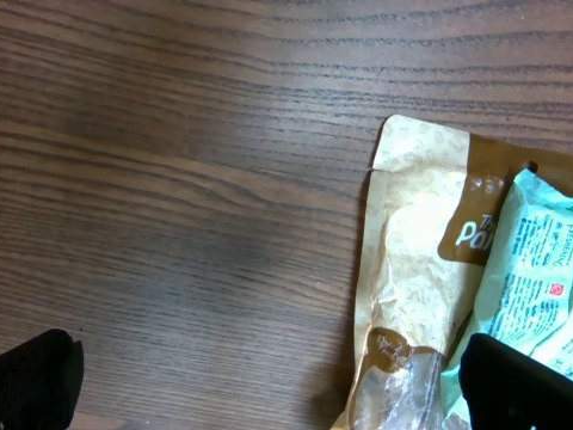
To set a cup down right next to the pale green packet at (559,299), which side of the image should it go on, right or left?
[1] left [2] right
[2] right
Of the two sideways gaps around the tan snack bag at (444,172), is the gap to the left border the larger one?
[1] no [2] yes
[2] yes
